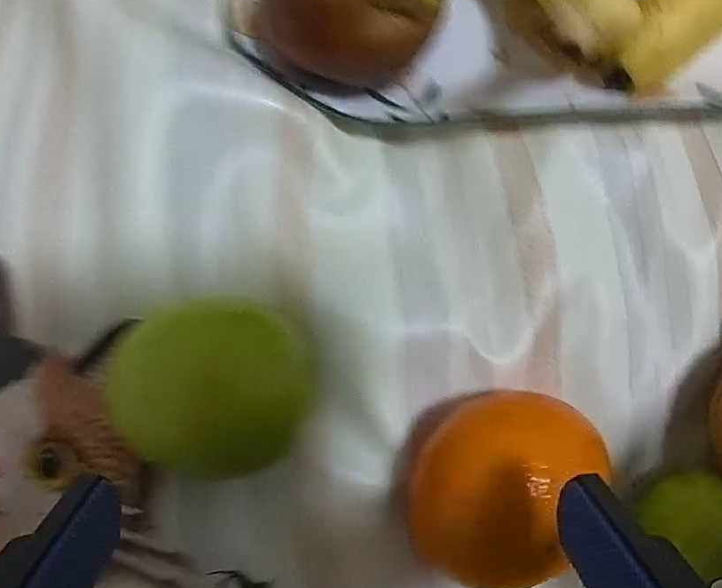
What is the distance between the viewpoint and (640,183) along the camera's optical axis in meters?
0.167

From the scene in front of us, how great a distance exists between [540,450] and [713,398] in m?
0.073

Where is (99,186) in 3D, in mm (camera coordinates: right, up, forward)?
(-84, 35, 159)

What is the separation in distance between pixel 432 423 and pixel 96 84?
0.518 ft

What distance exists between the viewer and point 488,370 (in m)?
0.155

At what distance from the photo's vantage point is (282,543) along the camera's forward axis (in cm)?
14.3

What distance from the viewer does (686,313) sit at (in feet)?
0.518

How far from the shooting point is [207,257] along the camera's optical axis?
16.2 centimetres

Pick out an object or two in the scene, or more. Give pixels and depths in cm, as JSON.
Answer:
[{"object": "small green fruit", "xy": [693, 520], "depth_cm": 13.8}]

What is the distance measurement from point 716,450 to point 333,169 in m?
0.161

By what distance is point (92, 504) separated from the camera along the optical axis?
90 millimetres

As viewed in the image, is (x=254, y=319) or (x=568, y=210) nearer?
(x=254, y=319)

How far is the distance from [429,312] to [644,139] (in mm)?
101

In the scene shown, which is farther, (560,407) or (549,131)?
(549,131)

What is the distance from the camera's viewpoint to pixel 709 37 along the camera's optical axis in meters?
0.157

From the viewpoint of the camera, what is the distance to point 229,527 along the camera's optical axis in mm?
143

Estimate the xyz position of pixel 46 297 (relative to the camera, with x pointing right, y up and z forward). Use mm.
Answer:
(-100, 0, 153)
